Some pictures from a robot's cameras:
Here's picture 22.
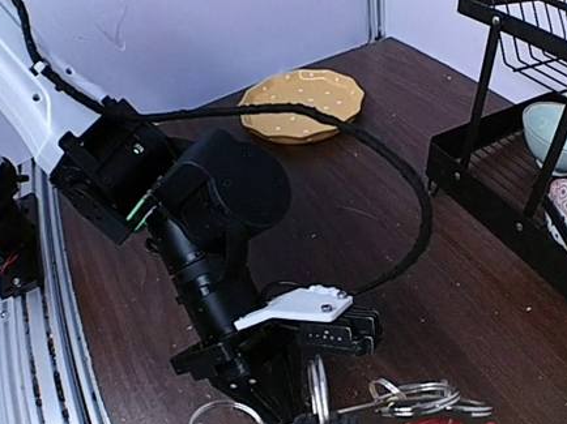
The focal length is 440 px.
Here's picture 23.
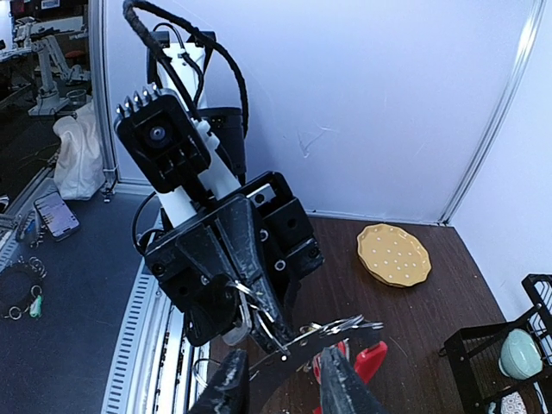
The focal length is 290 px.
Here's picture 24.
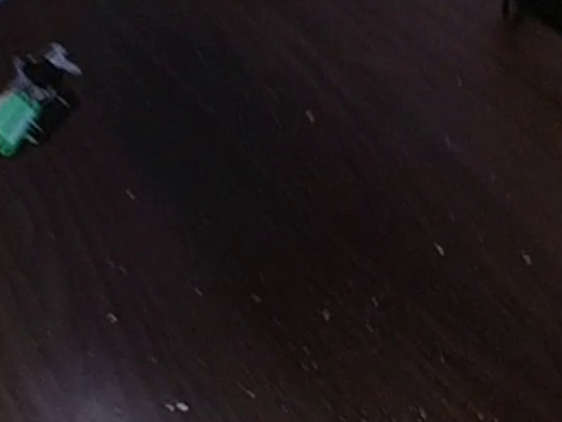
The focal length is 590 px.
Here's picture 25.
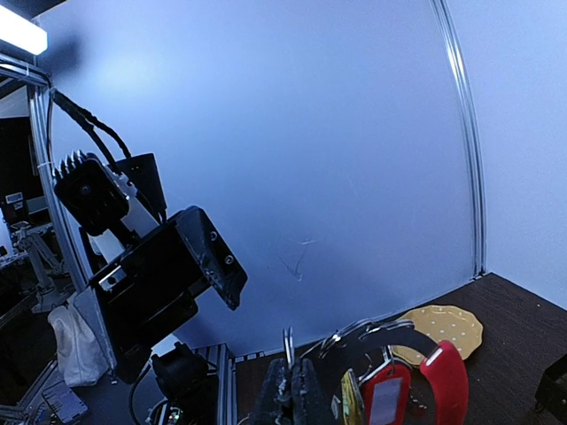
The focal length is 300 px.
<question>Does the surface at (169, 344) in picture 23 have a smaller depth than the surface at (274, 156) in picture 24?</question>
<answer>no</answer>
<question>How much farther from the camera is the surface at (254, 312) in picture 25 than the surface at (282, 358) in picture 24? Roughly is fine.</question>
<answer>37 centimetres</answer>
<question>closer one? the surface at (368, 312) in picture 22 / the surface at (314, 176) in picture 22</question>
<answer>the surface at (368, 312) in picture 22</answer>
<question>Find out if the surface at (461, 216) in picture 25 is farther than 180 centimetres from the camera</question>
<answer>no</answer>
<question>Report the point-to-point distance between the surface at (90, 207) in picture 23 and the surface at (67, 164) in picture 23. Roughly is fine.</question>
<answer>12 centimetres</answer>
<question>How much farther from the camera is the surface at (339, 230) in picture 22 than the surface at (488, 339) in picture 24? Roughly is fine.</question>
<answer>23 centimetres</answer>
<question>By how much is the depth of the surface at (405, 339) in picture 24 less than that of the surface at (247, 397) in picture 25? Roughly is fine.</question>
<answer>20 centimetres</answer>
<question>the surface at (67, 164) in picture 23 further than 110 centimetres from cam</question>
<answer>no</answer>
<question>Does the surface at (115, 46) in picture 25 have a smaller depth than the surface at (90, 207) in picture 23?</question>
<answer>yes</answer>
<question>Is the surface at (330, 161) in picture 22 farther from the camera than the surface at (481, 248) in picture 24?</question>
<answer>yes</answer>
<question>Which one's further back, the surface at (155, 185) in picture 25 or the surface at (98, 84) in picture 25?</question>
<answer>the surface at (98, 84) in picture 25</answer>
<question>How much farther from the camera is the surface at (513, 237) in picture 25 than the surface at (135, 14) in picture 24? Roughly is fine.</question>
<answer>14 centimetres</answer>
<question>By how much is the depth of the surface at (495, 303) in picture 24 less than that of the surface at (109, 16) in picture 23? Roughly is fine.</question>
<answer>18 centimetres</answer>
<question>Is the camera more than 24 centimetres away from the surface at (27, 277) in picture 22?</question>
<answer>yes</answer>
